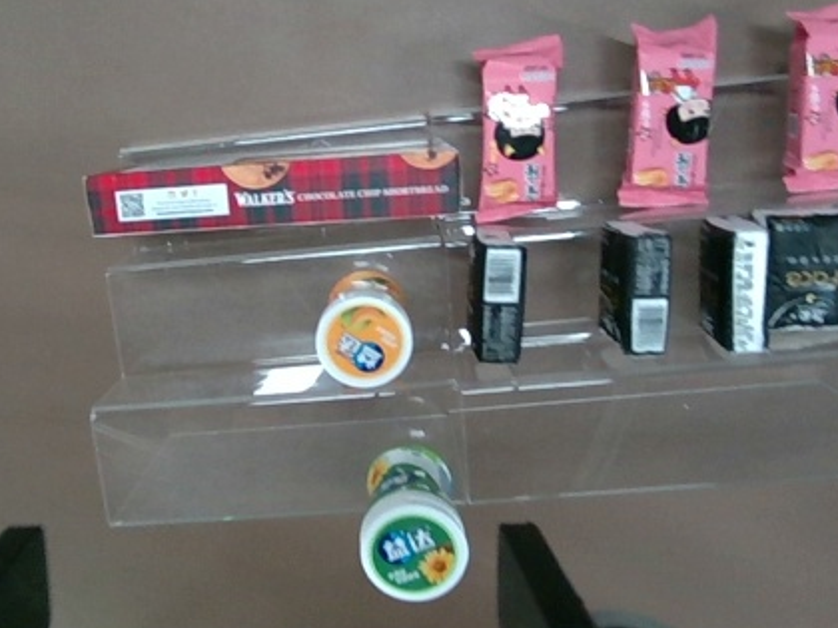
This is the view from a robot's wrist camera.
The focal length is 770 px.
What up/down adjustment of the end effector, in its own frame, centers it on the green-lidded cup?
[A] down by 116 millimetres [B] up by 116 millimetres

A

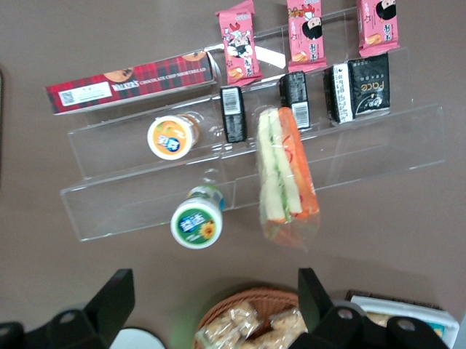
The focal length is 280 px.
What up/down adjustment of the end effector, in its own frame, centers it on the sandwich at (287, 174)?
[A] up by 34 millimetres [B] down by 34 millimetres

A

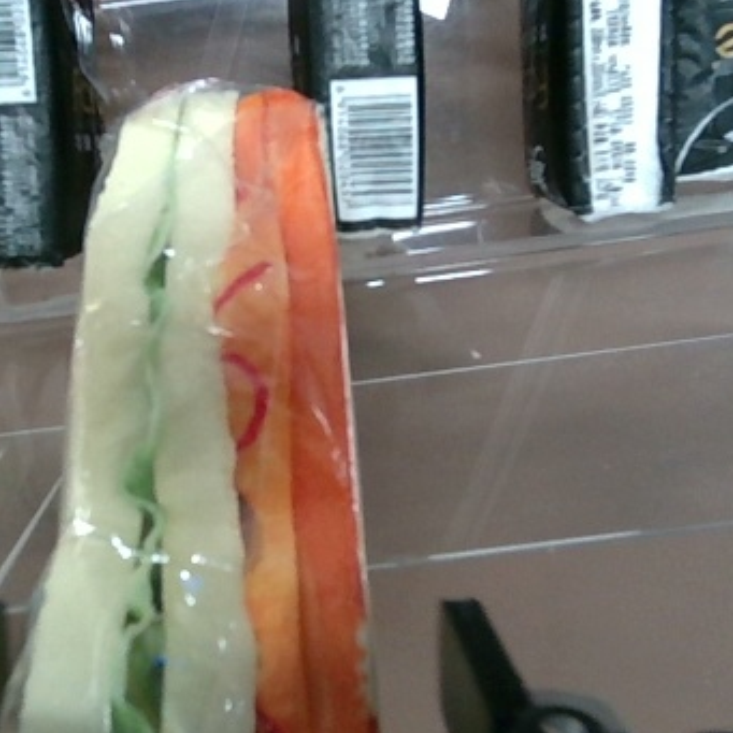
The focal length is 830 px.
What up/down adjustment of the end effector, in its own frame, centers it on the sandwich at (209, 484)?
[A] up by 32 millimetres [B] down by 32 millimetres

A

